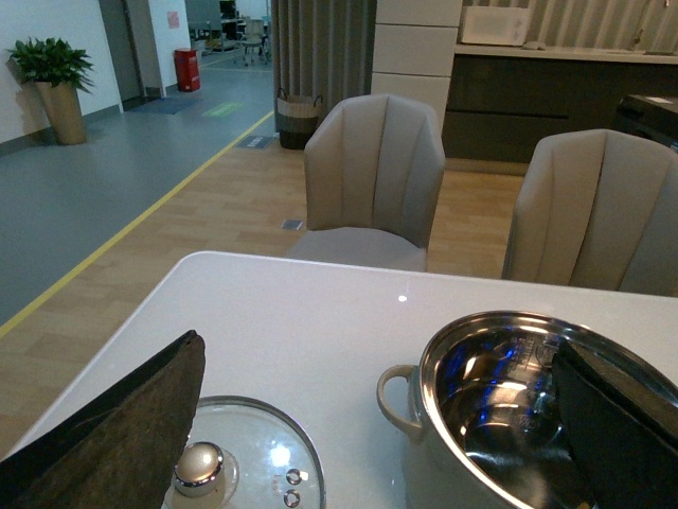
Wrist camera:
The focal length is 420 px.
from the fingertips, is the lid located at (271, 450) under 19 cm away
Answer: Nope
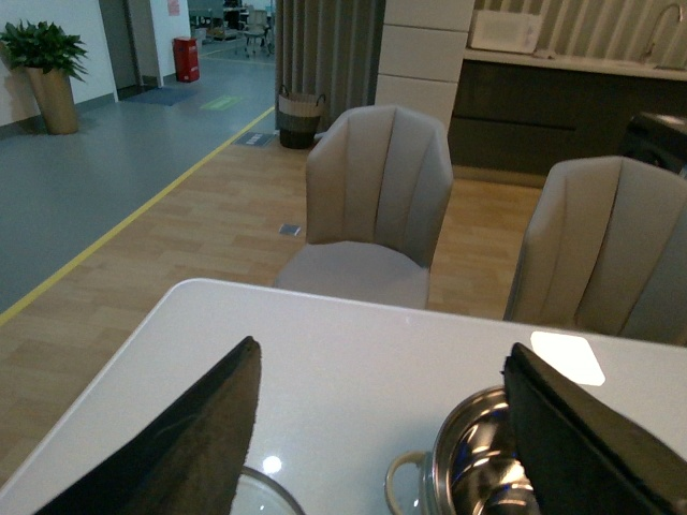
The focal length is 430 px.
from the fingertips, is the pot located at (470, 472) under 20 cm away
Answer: Nope
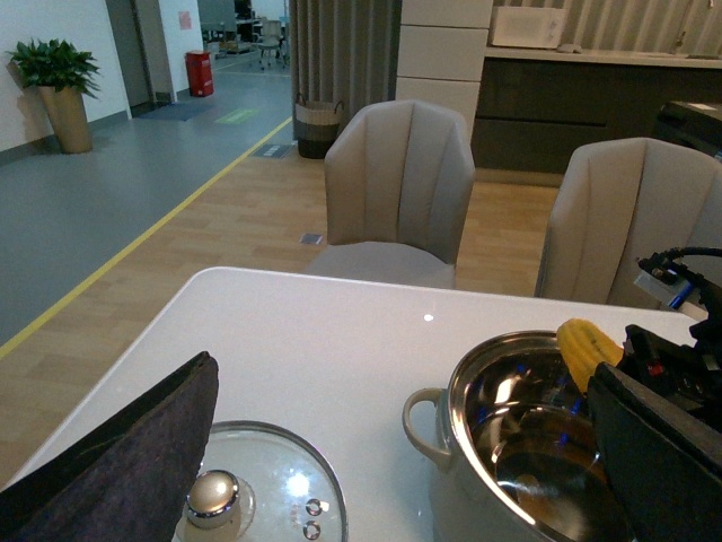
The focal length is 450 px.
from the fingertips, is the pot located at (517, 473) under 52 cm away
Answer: Yep
